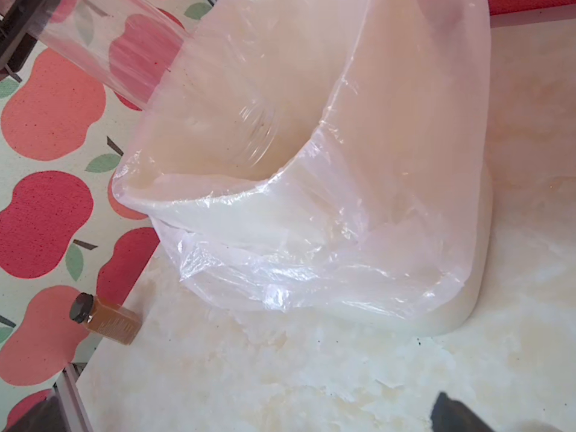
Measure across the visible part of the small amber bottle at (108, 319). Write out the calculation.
Actual size ≈ 11.5 cm
Edge pixels: (72, 306), (138, 331)
Size in the image = √((138 - 72)² + (331 - 306)²) = 71 px
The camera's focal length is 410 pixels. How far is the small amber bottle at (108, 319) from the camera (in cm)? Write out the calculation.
Distance from the camera = focal length × actual size / size in the image = 410 × 11.5 / 71 = 66.4 cm
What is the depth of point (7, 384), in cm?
73.4
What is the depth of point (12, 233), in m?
0.690
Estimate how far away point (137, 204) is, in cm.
27.9
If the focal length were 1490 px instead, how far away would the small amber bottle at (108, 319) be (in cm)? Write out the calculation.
Distance from the camera = focal length × actual size / size in the image = 1490 × 11.5 / 71 = 241.3 cm
